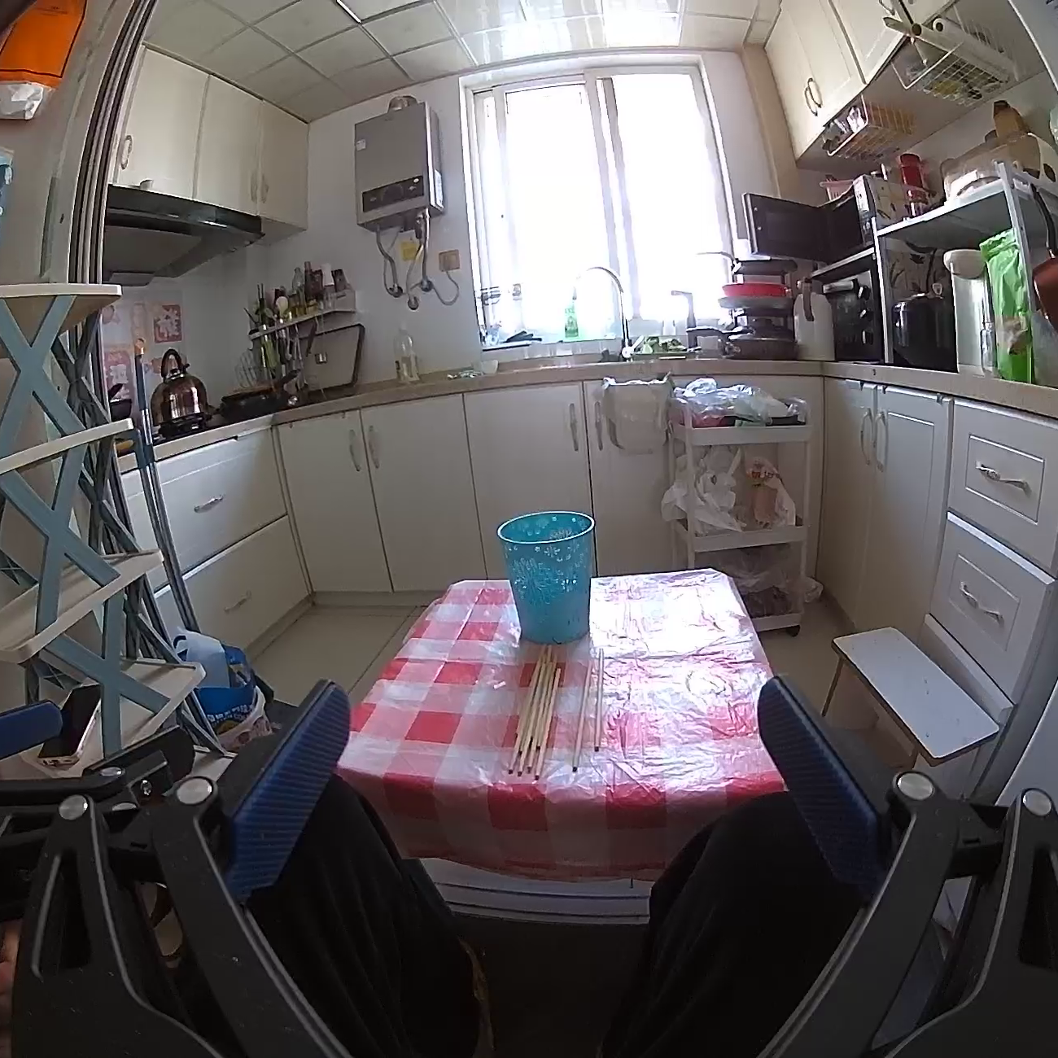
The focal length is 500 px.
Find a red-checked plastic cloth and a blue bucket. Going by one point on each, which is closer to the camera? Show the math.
Red-checked plastic cloth: at (430, 747), depth ≈ 49.4 cm
Blue bucket: at (548, 545), depth ≈ 63.3 cm
Depths: 49.4 < 63.3
Closer: red-checked plastic cloth
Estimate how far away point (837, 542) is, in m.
1.321
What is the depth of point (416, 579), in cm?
174.5
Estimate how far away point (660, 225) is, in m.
1.760
